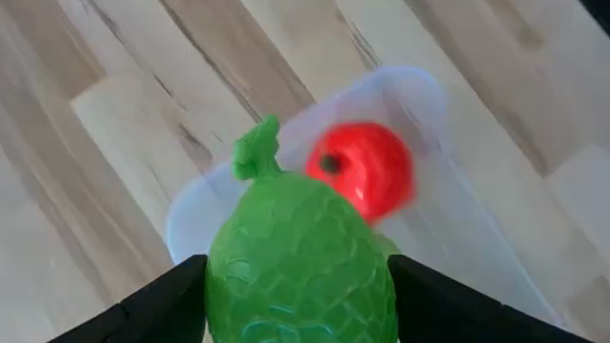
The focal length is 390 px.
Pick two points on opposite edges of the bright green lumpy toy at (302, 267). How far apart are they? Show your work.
Physical span ~ 4.3 cm
Opposite edges: (208, 267), (386, 267)
Apparent span = 386 - 208 = 178 px
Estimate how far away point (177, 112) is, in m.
0.25
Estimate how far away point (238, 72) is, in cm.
24.8
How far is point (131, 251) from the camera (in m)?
0.24
